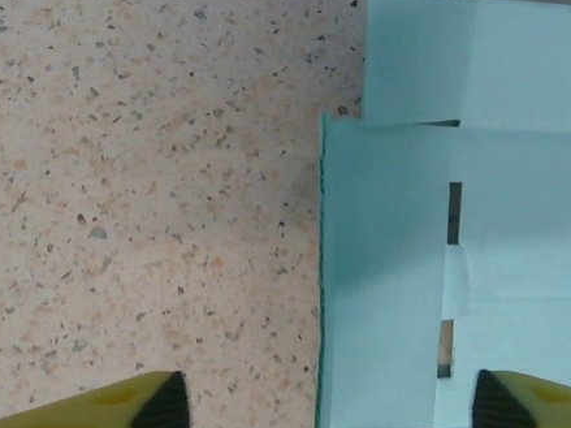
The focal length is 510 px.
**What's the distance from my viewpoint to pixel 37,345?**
0.164 m

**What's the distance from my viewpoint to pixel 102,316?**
0.166 m

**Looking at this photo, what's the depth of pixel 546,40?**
0.155 m

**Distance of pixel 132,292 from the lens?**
0.167 m

